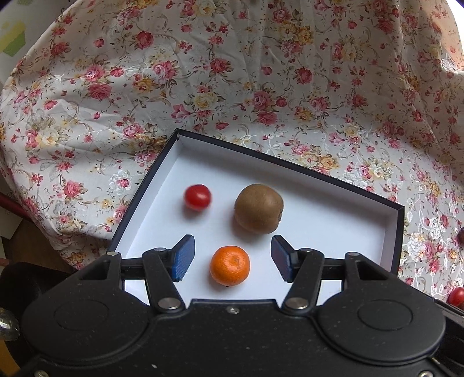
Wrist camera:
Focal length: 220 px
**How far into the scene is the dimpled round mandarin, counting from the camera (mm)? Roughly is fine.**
201 millimeters

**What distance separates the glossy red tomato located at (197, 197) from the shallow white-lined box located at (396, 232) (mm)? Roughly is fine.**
243 millimeters

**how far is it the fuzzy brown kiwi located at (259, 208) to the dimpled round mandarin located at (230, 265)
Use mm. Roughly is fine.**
63 millimeters

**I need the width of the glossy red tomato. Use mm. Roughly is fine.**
32 millimeters

